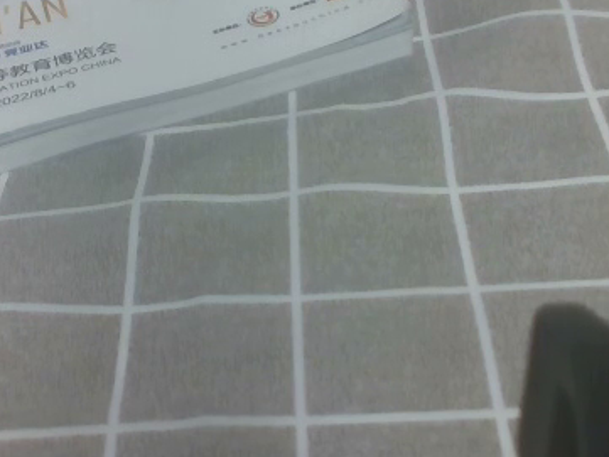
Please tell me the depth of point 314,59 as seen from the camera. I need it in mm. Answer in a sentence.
The distance from the camera to point 314,59 is 336 mm.
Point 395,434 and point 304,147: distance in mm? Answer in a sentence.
The straight-line distance between point 395,434 and point 304,147 is 107 mm.
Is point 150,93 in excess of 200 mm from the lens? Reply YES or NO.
YES
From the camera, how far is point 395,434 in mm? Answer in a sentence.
Point 395,434 sits 247 mm from the camera.
